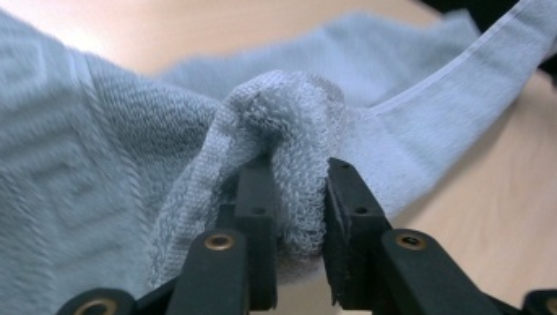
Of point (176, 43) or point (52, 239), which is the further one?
point (176, 43)

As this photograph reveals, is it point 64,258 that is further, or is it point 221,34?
point 221,34

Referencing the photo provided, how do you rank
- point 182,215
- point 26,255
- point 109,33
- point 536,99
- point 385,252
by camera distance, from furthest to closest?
point 536,99 → point 109,33 → point 26,255 → point 182,215 → point 385,252

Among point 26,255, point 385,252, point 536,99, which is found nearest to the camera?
point 385,252

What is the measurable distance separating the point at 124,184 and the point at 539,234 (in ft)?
1.05

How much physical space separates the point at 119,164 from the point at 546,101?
0.55 meters

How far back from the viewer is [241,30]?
1.252 feet

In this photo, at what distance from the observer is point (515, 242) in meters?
0.28

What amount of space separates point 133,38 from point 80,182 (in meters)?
0.18

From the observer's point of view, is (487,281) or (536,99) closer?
(487,281)

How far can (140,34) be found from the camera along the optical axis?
0.32m

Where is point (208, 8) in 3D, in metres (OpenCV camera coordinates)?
(-0.079, -0.166, 0.394)

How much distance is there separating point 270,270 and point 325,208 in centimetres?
2.5

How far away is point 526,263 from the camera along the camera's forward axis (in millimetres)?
267

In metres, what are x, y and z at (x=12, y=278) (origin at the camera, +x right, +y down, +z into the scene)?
(-0.110, 0.050, 0.138)

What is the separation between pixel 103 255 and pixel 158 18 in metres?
0.27

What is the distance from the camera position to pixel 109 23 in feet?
1.03

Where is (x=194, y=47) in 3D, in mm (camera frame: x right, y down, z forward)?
(-80, -103, 329)

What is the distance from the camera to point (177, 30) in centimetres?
34.3

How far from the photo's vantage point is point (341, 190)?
0.09 metres

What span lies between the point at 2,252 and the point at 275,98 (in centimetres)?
13.9

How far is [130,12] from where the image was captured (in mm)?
339

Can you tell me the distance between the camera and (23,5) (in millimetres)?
294
